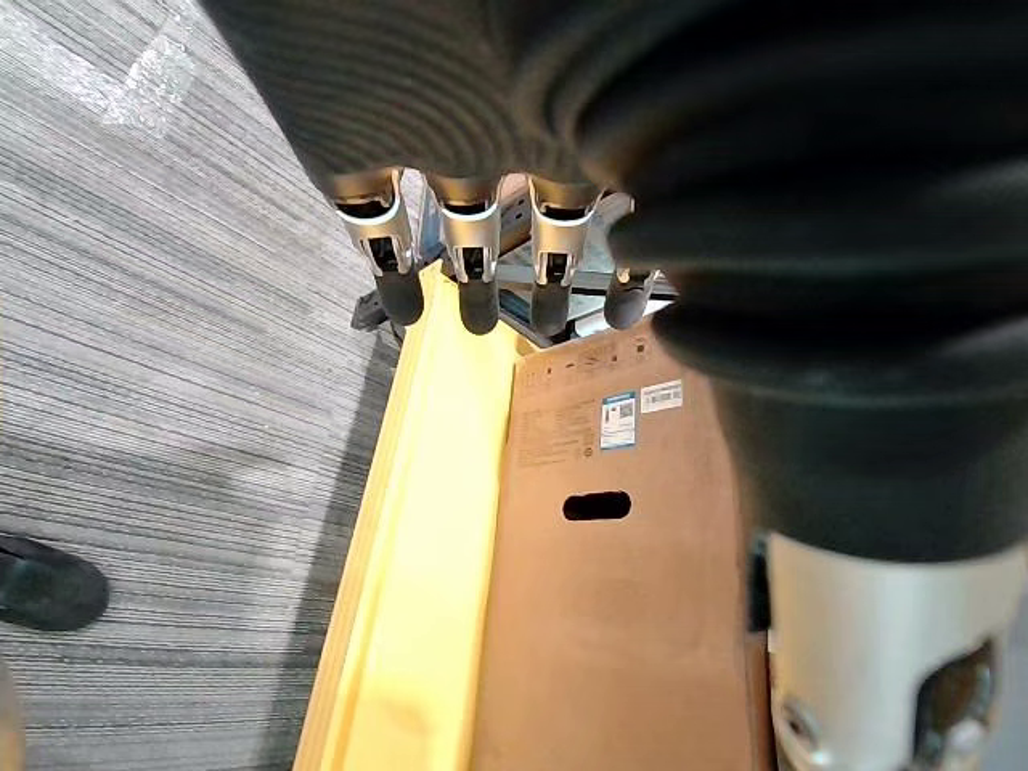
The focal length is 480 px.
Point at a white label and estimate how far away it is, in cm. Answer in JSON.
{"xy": [659, 397], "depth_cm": 49.8}
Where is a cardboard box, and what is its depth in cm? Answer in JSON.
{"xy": [622, 665], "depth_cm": 42.0}
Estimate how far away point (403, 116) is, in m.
0.071
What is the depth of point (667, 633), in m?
0.406
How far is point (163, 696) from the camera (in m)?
0.474
